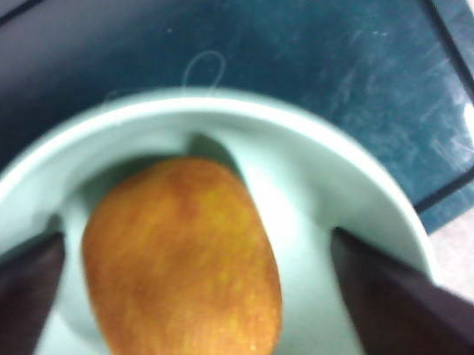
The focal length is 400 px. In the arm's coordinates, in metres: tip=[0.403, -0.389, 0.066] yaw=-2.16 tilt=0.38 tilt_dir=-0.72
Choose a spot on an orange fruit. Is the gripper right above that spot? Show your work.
Orange fruit: at (180, 259)
Spot straight below the gripper: (202, 240)
Offset right in the picture ≈ -0.007 m
Offset up in the picture ≈ 0.000 m
Picture right, in the arm's axes = (cos(yaw), sin(yaw)) = (cos(-2.16), sin(-2.16)) = (-0.556, -0.831)
Picture up, in the arm's axes = (-sin(yaw), cos(yaw)) = (0.831, -0.556)
Move = offset right · picture right + offset up · picture up = -0.007 · (-0.556, -0.831) + 0.000 · (0.831, -0.556) = (0.004, 0.006) m
Target = tip + move = (0.403, -0.389) + (0.004, 0.006) = (0.407, -0.383) m
Length of the move = √(0.004² + 0.006²) = 0.007 m
Lined up (within 0.02 m)? 0.007 < 0.02, so yes
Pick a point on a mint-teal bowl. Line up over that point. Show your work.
Mint-teal bowl: at (202, 105)
Spot straight below the gripper: (202, 240)
Offset right in the picture ≈ 0.001 m
Offset up in the picture ≈ 0.042 m
Picture right, in the arm's axes = (cos(yaw), sin(yaw)) = (cos(-2.16), sin(-2.16)) = (-0.556, -0.831)
Picture up, in the arm's axes = (-sin(yaw), cos(yaw)) = (0.831, -0.556)
Move = offset right · picture right + offset up · picture up = 0.001 · (-0.556, -0.831) + 0.042 · (0.831, -0.556) = (0.034, -0.024) m
Target = tip + move = (0.403, -0.389) + (0.034, -0.024) = (0.437, -0.413) m
Length of the move = √(0.034² + (-0.024)²) = 0.042 m
Lined up to begin with (within 0.02 m)? 0.042 ≥ 0.02, so no
